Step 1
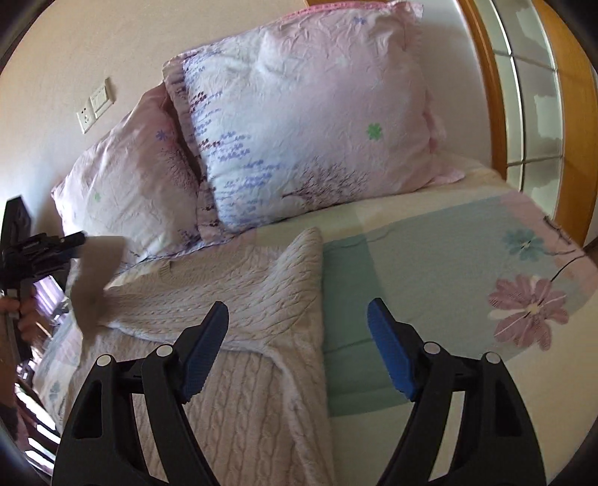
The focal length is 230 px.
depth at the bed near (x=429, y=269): 0.216 m
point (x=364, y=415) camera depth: 0.128 m
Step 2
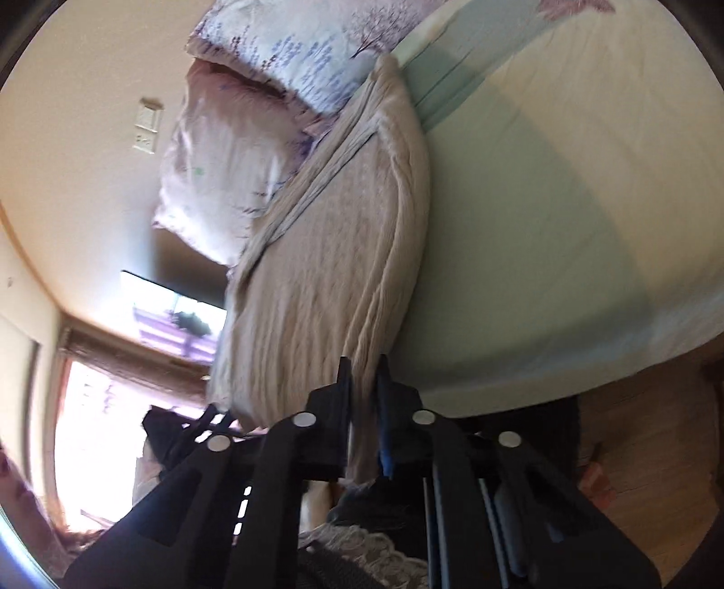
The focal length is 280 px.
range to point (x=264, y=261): 0.443 m
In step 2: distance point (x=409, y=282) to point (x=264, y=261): 0.361 m
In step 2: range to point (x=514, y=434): 0.066 m
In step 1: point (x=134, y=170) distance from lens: 0.336 m
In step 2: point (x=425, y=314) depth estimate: 0.137 m
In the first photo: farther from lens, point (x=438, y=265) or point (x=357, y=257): point (x=357, y=257)
